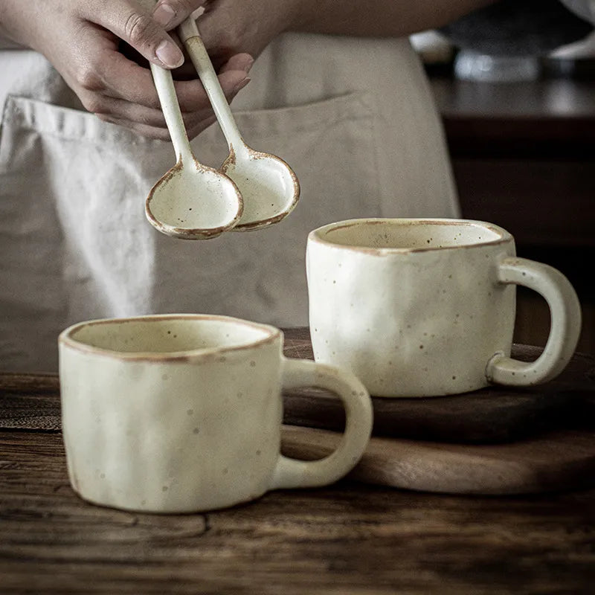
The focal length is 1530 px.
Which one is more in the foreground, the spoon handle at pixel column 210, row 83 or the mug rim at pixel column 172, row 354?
the mug rim
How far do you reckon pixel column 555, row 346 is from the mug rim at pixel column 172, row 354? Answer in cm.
about 19 cm
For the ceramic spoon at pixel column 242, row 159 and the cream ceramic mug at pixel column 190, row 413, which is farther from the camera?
the ceramic spoon
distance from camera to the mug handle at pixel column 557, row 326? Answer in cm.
about 71 cm
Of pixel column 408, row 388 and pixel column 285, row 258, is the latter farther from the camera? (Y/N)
Y
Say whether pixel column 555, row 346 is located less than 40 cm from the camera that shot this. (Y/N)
N
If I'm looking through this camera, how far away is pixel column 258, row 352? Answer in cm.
about 63 cm
